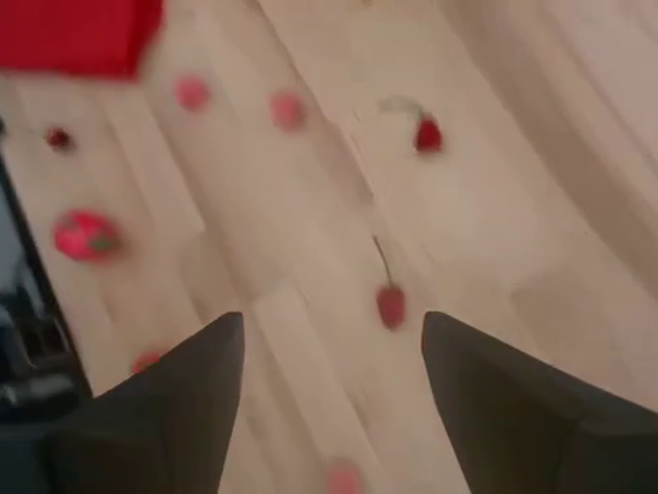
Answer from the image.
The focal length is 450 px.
Q1. Work out how far the surface at (187,188) is from the camera's viewpoint. Use centimetres.
A1. 39.8 centimeters.

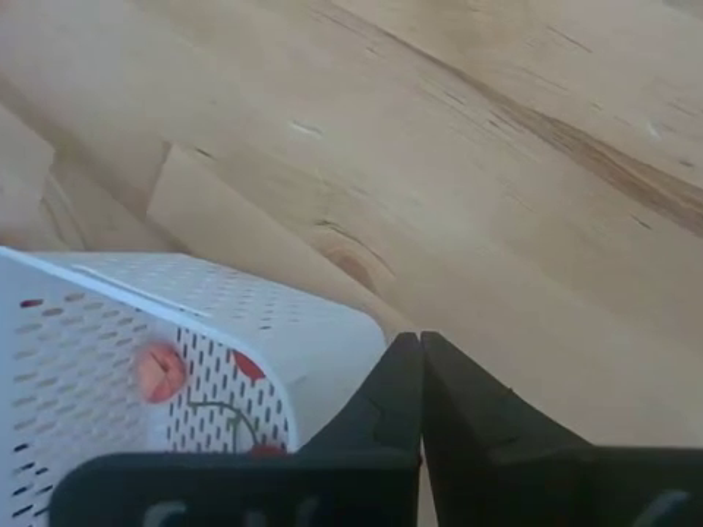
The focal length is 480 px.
Q2. Work out how far the surface at (399,34) is from the camera's viewpoint. Use centimetres.
A2. 18.6 centimeters.

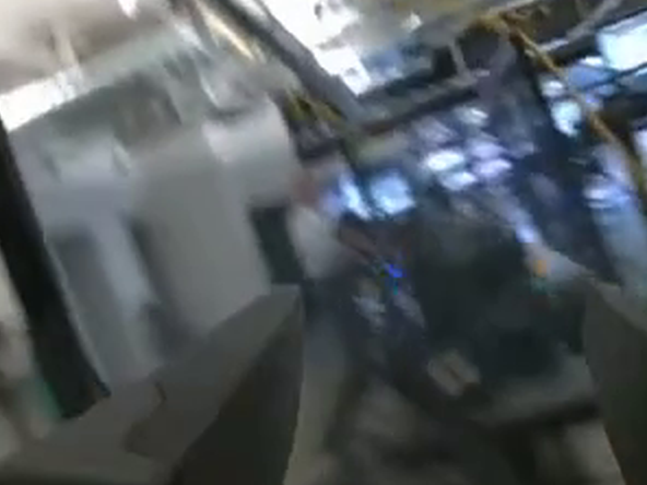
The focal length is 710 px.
Q3. Work out how far the surface at (333,12) is from the camera's viewpoint. Use centimetres.
A3. 501.2 centimeters.

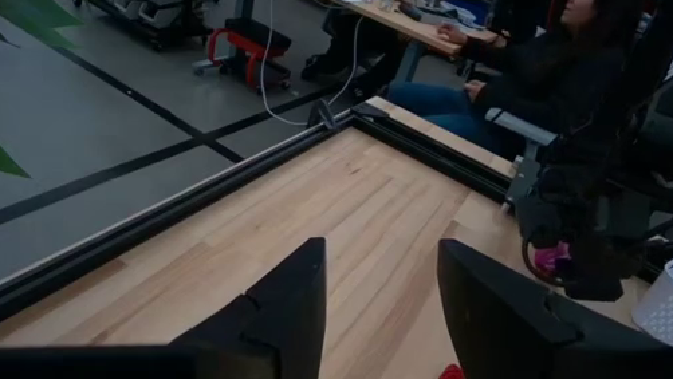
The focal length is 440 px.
Q4. Work out how far the surface at (267,241) is from the camera's viewpoint. Use centimetres.
A4. 51.2 centimeters.

